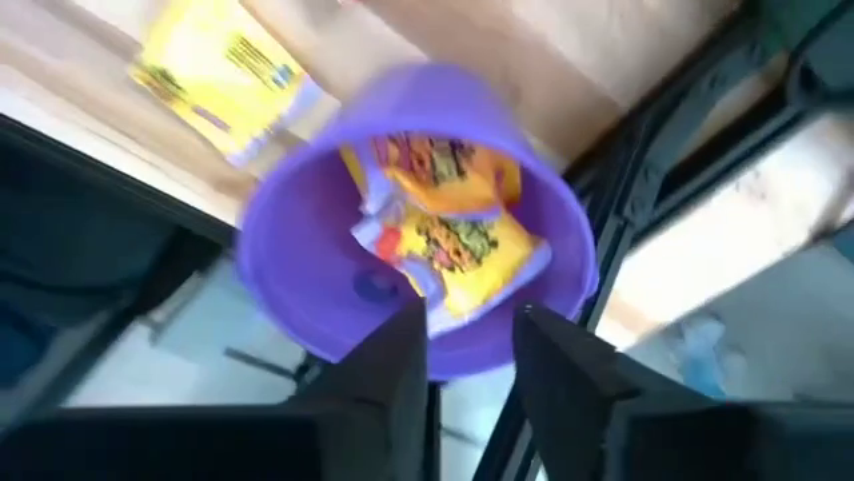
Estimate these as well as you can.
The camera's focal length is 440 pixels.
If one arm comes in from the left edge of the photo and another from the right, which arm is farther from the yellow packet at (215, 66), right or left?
Right

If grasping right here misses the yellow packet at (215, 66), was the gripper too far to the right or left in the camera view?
Right

